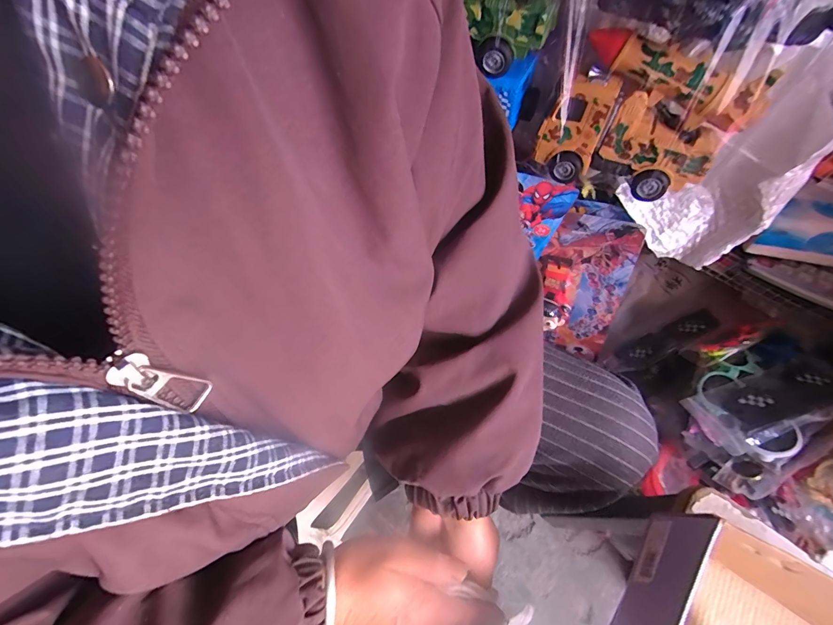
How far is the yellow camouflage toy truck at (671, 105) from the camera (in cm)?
30.9
